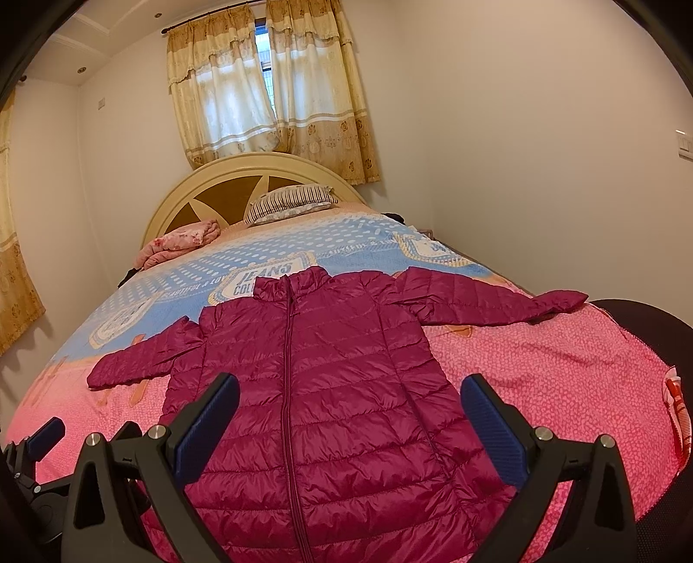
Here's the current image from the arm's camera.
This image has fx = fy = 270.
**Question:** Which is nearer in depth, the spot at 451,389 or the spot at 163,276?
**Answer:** the spot at 451,389

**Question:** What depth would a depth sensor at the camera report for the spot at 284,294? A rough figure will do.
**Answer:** 59 cm

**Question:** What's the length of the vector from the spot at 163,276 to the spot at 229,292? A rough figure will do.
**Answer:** 65 cm

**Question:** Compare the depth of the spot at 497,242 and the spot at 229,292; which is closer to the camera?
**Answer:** the spot at 229,292

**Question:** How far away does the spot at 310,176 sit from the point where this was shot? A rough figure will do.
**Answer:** 188 cm

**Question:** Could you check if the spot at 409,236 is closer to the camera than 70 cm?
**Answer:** no

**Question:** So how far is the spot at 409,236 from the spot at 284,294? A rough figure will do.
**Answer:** 52 cm

